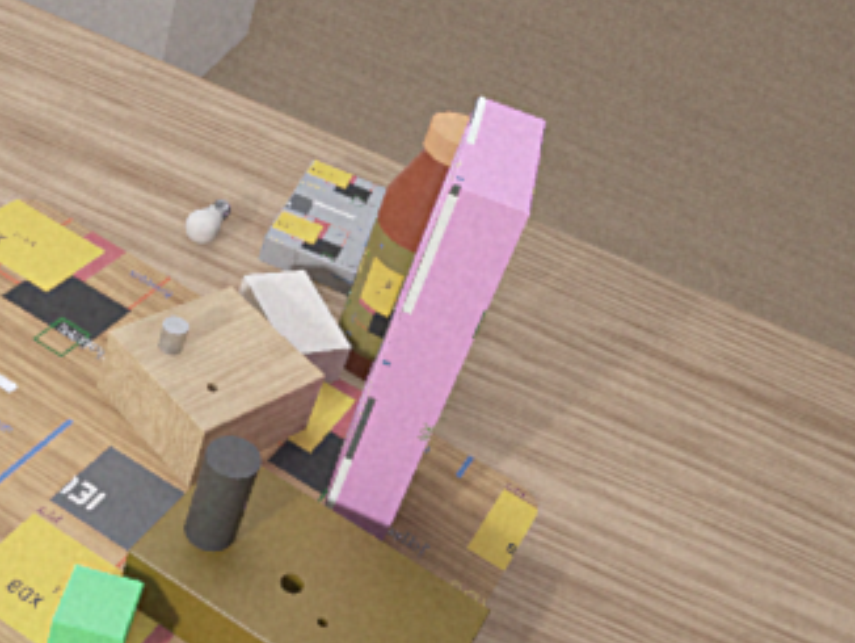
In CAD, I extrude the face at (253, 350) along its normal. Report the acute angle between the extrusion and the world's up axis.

0 degrees

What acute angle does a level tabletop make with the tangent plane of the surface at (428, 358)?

90 degrees

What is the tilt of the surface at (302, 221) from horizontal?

0 degrees

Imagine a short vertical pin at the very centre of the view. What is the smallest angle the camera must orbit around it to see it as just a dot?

53 degrees

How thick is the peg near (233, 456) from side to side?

0.022 m

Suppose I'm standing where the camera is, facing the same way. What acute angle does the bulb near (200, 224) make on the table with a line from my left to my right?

70 degrees

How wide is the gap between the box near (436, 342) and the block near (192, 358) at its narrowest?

0.020 m

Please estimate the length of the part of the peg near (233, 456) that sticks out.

0.046 m

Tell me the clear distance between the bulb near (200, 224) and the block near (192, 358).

0.075 m

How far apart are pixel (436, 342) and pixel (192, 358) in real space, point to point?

0.145 m

